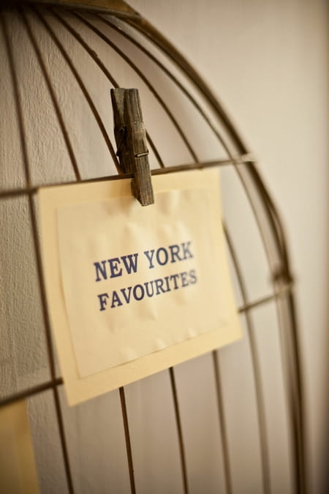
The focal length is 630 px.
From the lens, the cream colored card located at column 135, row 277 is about 37 centimeters away.
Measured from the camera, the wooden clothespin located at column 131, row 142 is 36 centimeters away.
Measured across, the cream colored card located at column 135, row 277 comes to 14 centimeters.
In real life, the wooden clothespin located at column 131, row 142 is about 7 centimeters long.
